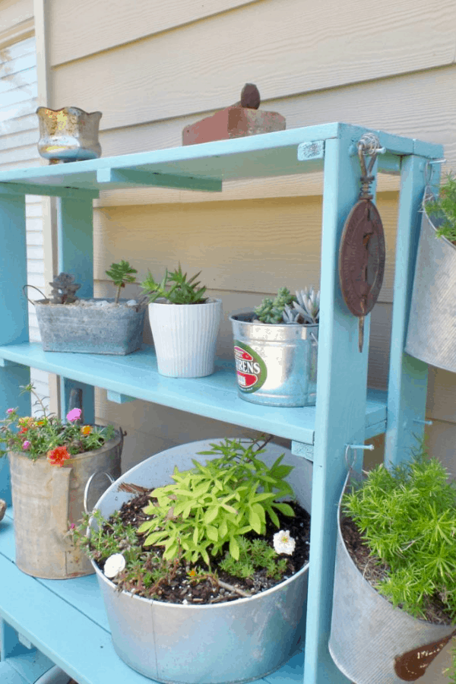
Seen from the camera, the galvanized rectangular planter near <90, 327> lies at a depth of 183.3 cm.
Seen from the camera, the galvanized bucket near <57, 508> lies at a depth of 174.1 cm.
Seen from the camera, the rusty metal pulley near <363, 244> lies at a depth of 131.4 cm.
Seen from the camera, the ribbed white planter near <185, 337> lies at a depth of 159.6 cm.
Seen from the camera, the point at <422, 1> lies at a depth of 149.3 cm.
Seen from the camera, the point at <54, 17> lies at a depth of 222.4 cm.
